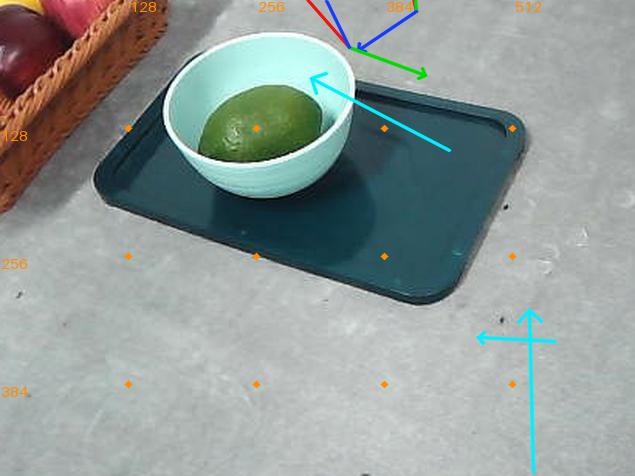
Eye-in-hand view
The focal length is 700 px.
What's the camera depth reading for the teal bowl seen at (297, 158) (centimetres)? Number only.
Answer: 40.5
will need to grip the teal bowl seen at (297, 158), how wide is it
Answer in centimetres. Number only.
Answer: 11.4
